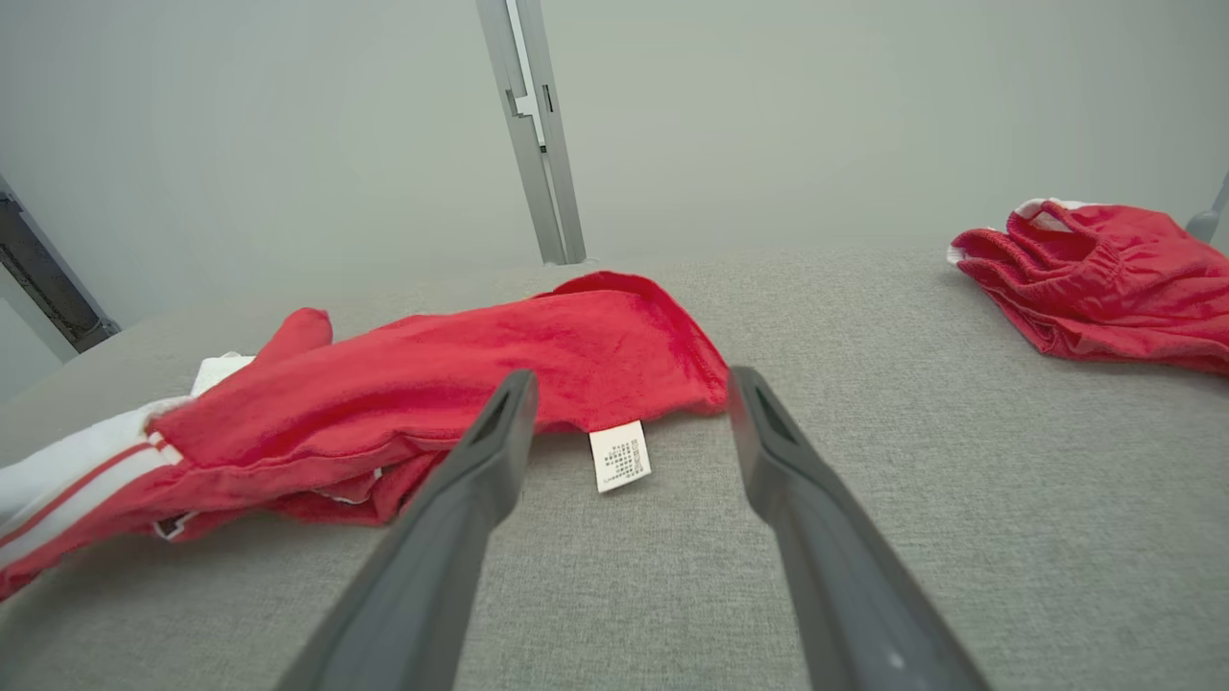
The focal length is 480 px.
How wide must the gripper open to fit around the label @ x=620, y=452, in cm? 2.6
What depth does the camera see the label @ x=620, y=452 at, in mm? 227
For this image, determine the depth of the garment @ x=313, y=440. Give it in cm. 20.6
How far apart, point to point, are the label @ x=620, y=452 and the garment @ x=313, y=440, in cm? 13.7
